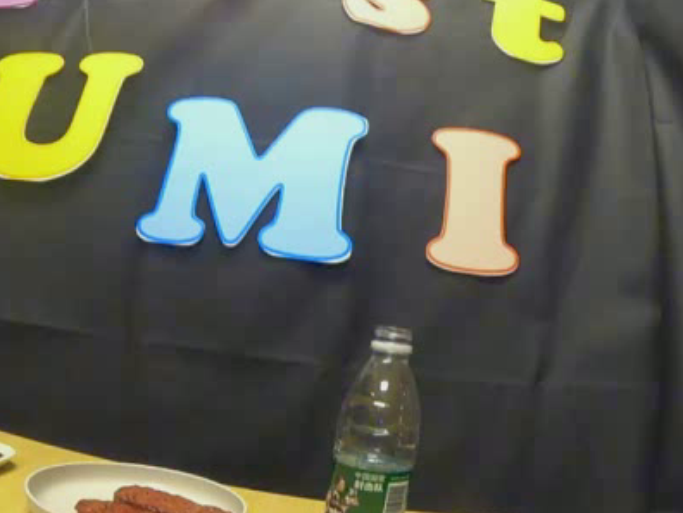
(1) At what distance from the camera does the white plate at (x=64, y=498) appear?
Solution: Approximately 43.7 cm
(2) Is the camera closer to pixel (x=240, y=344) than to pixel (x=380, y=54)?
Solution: Yes
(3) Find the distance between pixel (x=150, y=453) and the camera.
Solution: Approximately 81.4 cm
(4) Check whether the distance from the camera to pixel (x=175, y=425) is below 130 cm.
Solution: Yes
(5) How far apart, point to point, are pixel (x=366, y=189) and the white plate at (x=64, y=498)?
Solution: Approximately 69.9 cm
